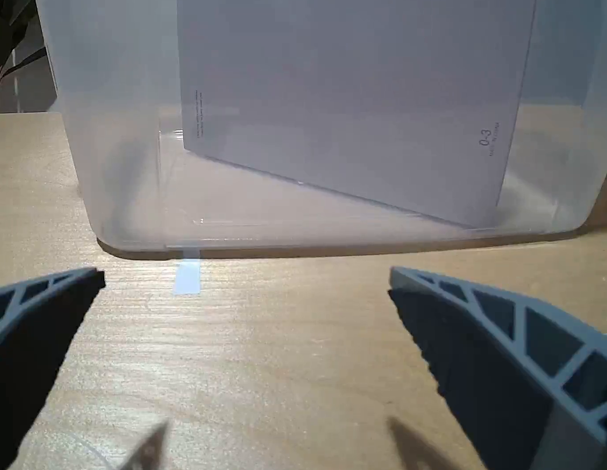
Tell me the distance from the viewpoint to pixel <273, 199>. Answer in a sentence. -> Pixel <273, 199> sits about 241 millimetres away.
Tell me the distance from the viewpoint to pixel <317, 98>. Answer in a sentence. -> Pixel <317, 98> sits about 209 millimetres away.
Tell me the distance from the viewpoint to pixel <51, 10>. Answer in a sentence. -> Pixel <51, 10> sits about 165 millimetres away.
